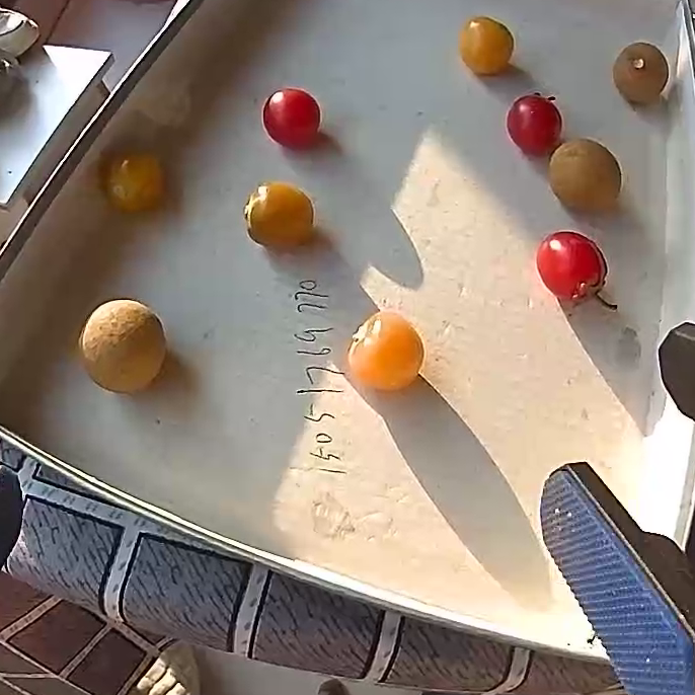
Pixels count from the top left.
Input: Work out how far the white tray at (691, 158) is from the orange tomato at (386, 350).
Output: about 0.143 m
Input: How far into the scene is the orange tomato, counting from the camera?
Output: about 0.171 m
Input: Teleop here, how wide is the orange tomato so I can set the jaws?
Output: about 0.023 m
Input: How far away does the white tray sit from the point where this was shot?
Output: about 0.195 m
